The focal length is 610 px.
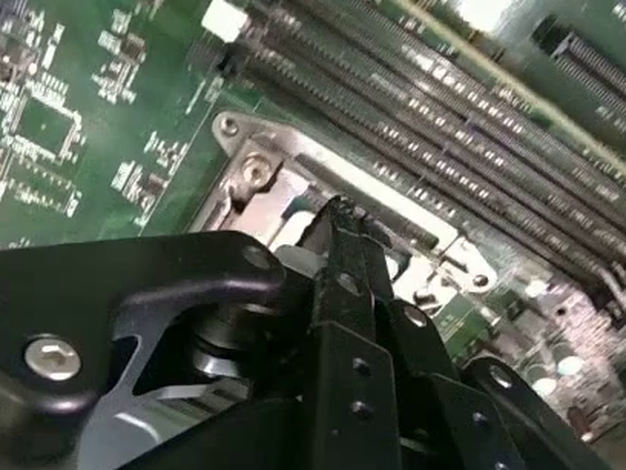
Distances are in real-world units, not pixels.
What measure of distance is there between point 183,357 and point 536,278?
0.441 feet

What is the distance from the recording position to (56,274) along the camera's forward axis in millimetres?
81

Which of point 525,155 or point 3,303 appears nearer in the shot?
point 3,303

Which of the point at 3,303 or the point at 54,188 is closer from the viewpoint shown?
the point at 3,303

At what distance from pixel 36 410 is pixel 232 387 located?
49 millimetres

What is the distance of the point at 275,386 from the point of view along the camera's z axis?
0.10m

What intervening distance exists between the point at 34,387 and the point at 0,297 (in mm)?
15

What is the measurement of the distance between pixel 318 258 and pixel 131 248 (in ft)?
0.16

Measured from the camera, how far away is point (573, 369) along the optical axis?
20.7 centimetres

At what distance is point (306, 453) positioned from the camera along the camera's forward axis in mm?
71

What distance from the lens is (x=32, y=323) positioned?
0.235 ft

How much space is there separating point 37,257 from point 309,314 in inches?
1.90

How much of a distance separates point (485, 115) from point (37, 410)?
0.464ft

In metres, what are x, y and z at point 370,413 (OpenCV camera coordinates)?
(0.008, 0.024, 0.081)

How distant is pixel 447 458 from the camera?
0.08m

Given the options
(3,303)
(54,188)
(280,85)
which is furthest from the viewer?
(54,188)

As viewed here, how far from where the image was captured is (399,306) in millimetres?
124

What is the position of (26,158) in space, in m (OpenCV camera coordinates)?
(-0.086, -0.023, 0.182)

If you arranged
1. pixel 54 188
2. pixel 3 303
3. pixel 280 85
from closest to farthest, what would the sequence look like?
pixel 3 303 → pixel 280 85 → pixel 54 188

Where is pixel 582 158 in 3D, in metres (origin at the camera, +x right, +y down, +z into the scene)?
(0.077, -0.021, 0.176)

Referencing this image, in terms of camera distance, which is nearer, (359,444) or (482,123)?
(359,444)

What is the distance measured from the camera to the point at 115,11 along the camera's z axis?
0.16 m

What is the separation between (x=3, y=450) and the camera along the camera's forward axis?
0.214ft
